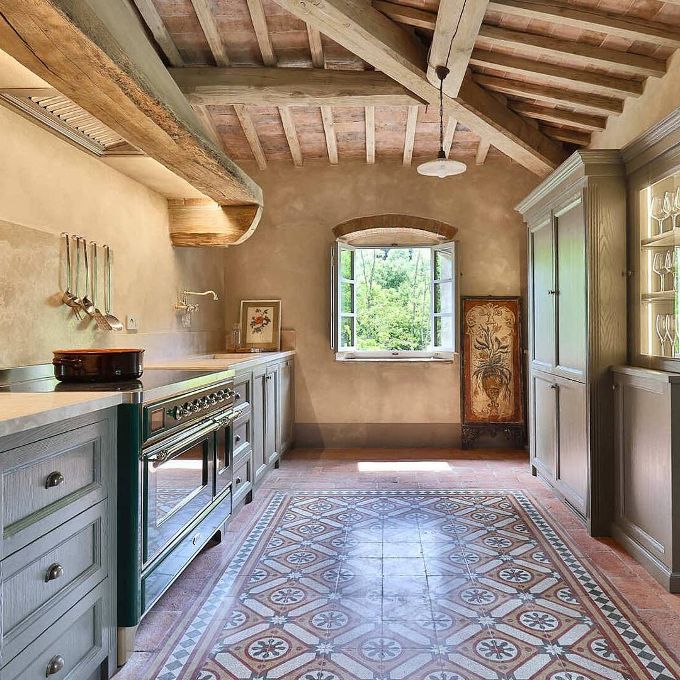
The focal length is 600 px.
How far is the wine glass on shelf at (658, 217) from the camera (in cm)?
305.3
